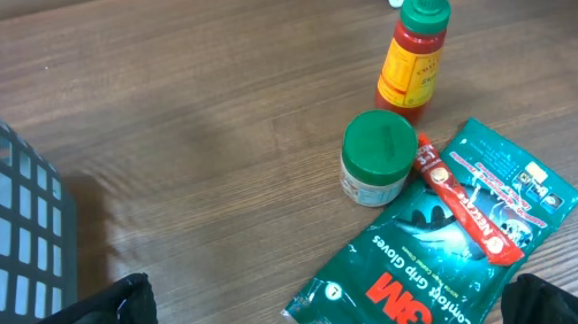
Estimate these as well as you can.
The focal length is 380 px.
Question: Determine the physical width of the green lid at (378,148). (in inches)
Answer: 2.5 inches

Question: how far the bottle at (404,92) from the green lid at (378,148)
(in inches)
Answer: 3.1 inches

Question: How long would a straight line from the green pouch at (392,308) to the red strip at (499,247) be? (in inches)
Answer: 4.6 inches

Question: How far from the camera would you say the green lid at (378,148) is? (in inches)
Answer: 12.8 inches

